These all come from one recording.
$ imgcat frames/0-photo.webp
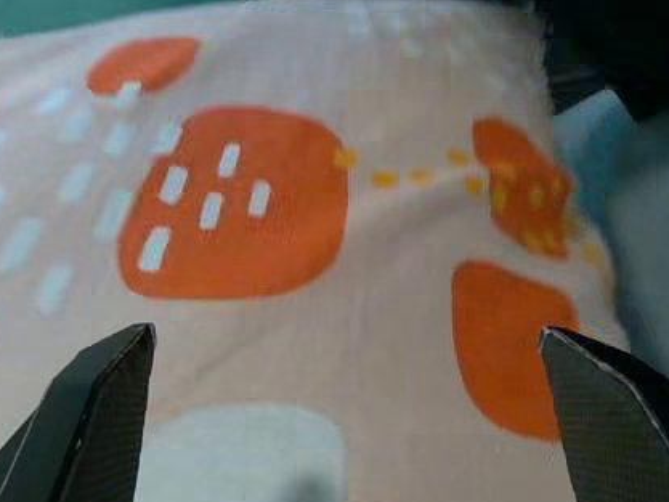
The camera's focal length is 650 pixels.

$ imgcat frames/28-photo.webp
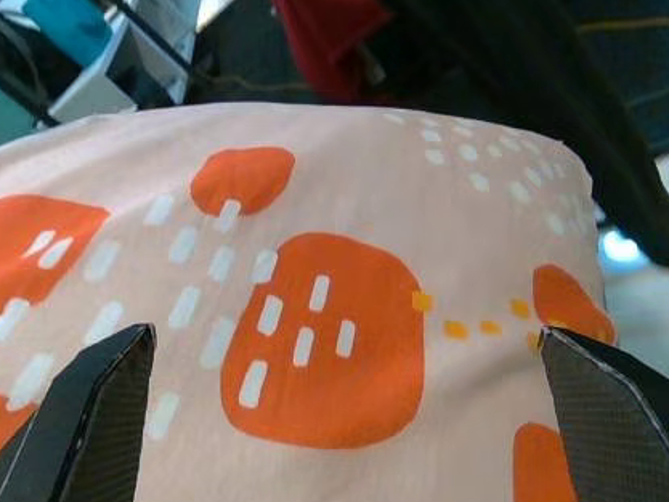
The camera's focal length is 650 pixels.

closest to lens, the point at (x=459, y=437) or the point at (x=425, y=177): The point at (x=459, y=437).
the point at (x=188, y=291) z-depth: 9 inches.
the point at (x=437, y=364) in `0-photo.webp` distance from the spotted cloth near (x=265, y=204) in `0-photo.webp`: 3 inches.
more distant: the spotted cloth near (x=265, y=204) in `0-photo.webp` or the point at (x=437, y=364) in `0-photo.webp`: The spotted cloth near (x=265, y=204) in `0-photo.webp`.
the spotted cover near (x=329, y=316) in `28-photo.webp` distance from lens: 9 inches.
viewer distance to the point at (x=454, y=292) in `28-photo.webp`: 10 inches.
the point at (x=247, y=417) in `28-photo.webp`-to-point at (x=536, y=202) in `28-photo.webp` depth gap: 5 inches.
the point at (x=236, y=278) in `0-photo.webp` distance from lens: 7 inches.
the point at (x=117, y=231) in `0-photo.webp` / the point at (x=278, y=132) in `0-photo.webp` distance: 3 inches.
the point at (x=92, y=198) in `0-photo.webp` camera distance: 8 inches.
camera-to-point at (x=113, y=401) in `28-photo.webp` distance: 3 inches.
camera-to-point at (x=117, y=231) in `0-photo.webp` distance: 8 inches.
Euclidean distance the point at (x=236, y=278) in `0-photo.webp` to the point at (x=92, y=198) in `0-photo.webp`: 2 inches.
